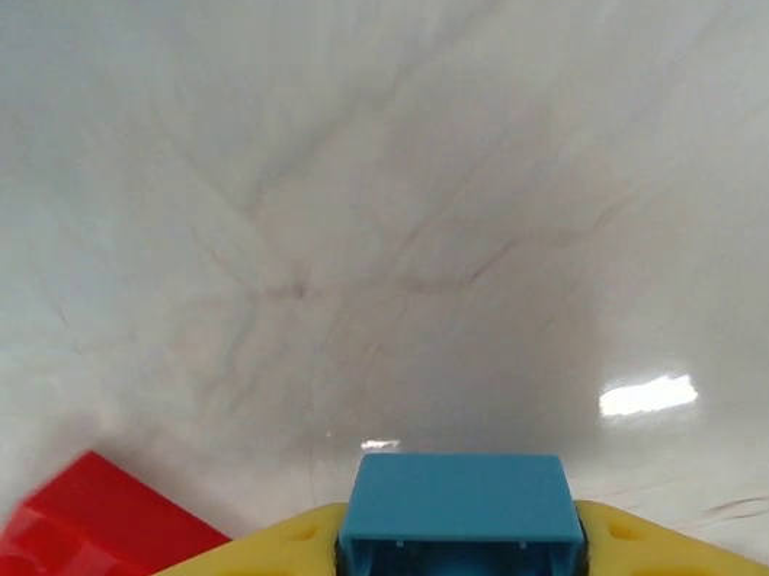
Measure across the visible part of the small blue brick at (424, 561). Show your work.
Real size: about 3.0 cm
Endpoints: (340, 561), (580, 561)
Apparent size = 580 - 340 = 240 px
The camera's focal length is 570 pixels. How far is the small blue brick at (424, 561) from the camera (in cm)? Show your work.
Distance from the camera = focal length * real size / apparent size = 570 * 3.0 / 240 = 7.1 cm
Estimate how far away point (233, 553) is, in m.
0.071
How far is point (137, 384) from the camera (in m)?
0.113
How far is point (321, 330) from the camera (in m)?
0.109
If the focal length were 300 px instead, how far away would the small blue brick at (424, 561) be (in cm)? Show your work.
Distance from the camera = focal length * real size / apparent size = 300 * 3.0 / 240 = 3.8 cm
